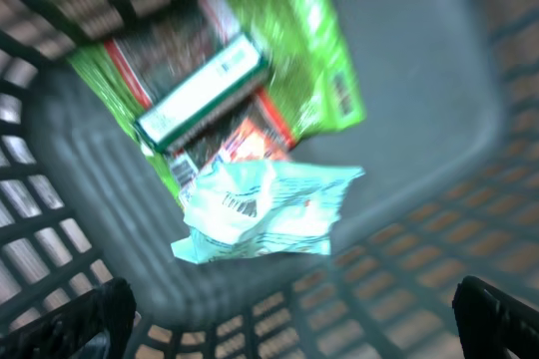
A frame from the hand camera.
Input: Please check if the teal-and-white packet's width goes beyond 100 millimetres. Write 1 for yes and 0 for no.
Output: 0
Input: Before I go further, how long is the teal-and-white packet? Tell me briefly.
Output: 110 millimetres or so.
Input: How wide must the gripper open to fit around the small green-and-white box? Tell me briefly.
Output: Probably around 30 millimetres.
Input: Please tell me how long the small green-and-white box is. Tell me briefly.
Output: About 89 millimetres, I think.
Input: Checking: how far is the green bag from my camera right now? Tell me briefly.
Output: 243 millimetres from the camera.
